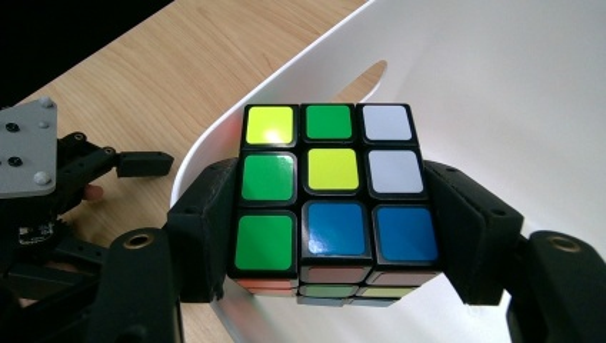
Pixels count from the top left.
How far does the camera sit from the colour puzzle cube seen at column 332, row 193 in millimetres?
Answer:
89
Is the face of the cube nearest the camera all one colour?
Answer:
No, it's mixed.
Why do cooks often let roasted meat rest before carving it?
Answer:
Resting helps the meat keep more of its juices when it is cut.
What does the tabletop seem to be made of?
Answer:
Wood, or a wood-look surface.
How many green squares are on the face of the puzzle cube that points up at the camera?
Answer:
There are three green squares on that face.
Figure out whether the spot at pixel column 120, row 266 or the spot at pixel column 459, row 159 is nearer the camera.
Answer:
spot at pixel column 120, row 266
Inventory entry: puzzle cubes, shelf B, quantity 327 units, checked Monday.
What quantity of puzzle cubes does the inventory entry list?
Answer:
327 units
